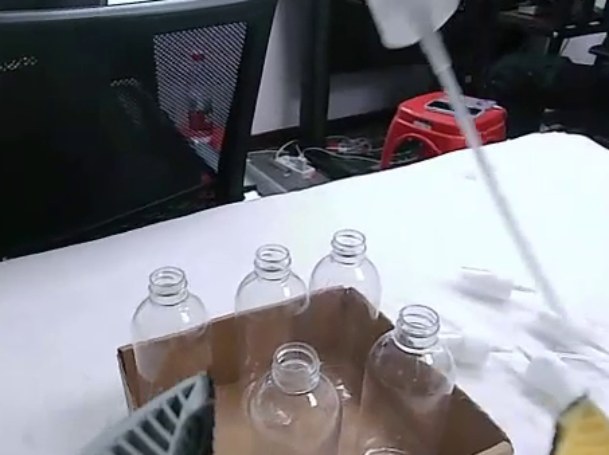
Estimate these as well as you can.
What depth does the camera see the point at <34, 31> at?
500 mm
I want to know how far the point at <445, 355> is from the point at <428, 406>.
25 mm
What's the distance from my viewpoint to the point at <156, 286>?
289 mm
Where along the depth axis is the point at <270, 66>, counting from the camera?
2215 mm
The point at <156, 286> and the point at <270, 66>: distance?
2021 mm
